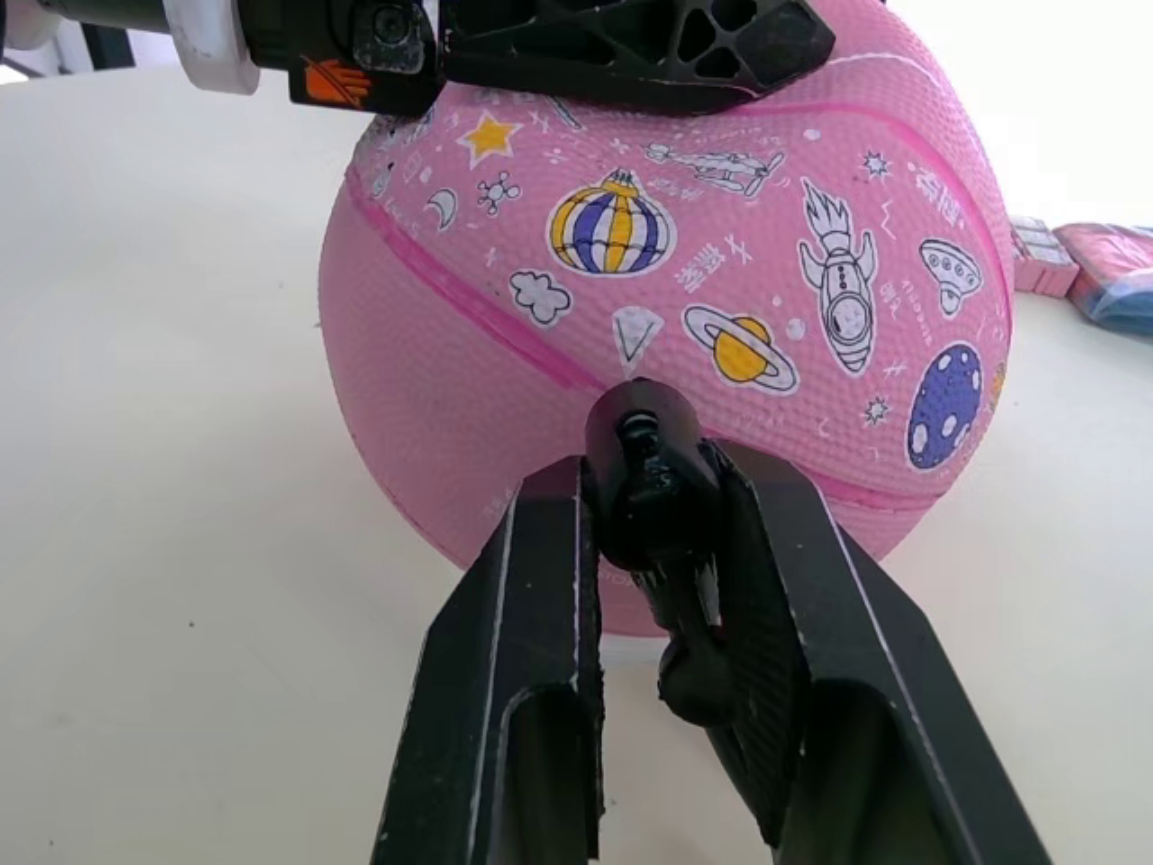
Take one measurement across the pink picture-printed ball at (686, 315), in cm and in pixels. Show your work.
Real span ≈ 14.8 cm
Endpoints: (339, 396), (1010, 241)
Apparent span = √((1010 − 339)² + (396 − 241)²) = 689 px
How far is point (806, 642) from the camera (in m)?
0.061
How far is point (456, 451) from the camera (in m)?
0.132
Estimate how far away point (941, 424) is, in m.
0.131
